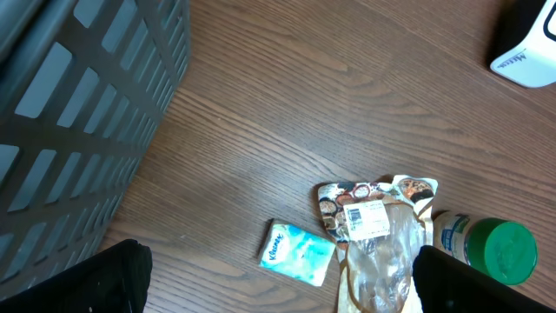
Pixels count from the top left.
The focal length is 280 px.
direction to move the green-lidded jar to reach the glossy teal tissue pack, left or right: left
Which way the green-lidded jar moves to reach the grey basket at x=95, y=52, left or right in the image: left.
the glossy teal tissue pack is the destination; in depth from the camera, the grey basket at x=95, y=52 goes farther
